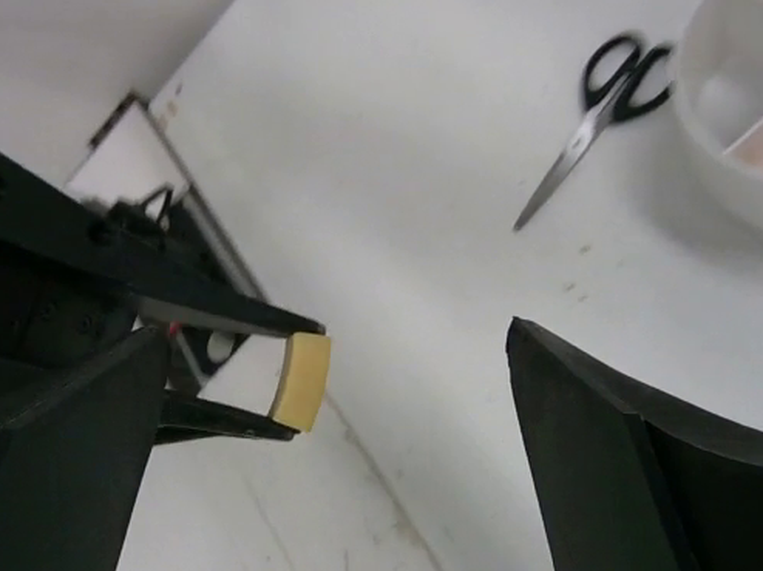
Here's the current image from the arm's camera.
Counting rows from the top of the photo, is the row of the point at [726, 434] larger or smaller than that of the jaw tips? larger
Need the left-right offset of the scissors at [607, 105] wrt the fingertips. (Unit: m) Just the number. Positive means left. -0.178
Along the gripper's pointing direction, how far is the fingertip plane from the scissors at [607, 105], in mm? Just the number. 265
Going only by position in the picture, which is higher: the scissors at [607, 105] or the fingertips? the scissors at [607, 105]
